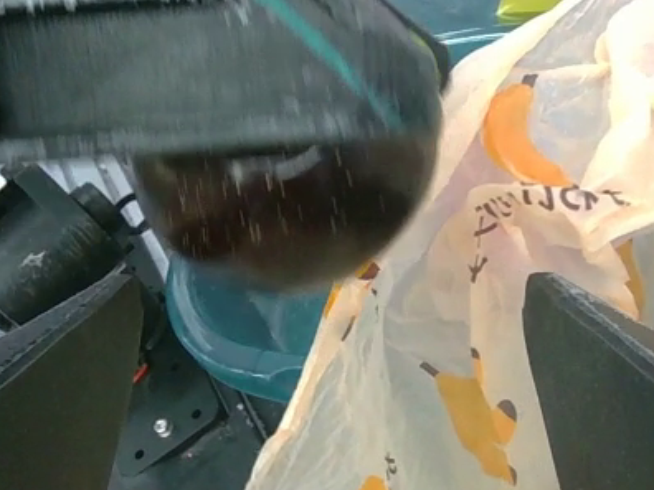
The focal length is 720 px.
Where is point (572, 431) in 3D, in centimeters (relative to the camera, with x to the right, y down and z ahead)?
(4.2, 3.2, 12.3)

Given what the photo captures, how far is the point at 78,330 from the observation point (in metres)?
0.115

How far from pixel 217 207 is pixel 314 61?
3.7cm

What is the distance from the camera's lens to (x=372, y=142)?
12.2 centimetres

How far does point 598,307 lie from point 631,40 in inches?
4.91

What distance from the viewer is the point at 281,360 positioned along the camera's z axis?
13.51 inches

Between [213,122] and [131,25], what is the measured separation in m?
0.020

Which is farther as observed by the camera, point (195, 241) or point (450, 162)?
point (450, 162)

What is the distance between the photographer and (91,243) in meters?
0.388

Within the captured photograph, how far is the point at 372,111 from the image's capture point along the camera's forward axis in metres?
0.109

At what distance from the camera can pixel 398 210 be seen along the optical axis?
0.132m

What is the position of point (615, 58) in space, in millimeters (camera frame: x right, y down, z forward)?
(89, -58, 215)

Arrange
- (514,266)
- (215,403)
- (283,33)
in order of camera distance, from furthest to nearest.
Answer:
(215,403)
(514,266)
(283,33)

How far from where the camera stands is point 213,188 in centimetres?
13.0

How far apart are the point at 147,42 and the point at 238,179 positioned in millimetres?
30

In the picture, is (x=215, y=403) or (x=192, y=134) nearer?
(x=192, y=134)

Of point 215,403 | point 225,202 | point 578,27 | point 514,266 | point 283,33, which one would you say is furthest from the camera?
point 215,403

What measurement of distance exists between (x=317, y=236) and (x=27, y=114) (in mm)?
54

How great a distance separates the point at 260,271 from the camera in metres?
0.140

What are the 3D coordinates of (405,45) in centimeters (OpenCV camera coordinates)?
(1.2, -3.1, 10.8)

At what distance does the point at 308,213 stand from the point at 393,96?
0.104 ft

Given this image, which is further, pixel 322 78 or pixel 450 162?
pixel 450 162

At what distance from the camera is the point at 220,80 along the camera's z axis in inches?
4.32
